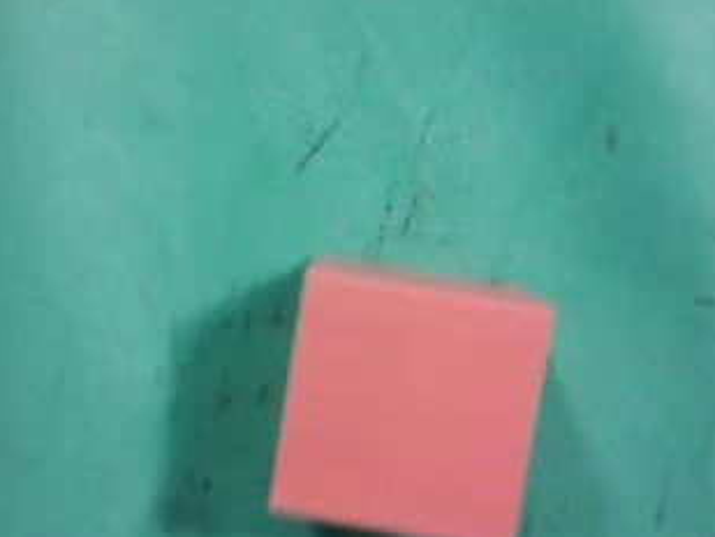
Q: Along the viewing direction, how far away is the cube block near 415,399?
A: 0.140 metres
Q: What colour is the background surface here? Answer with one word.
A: Teal
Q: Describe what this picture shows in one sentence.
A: A pink cube-shaped block sits on a teal green surface with dark scuff marks, casting soft shadows beside it.
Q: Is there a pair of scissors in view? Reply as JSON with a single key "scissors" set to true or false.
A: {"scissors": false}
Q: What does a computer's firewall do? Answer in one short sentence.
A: It monitors network traffic and blocks connections that its rules don't allow.
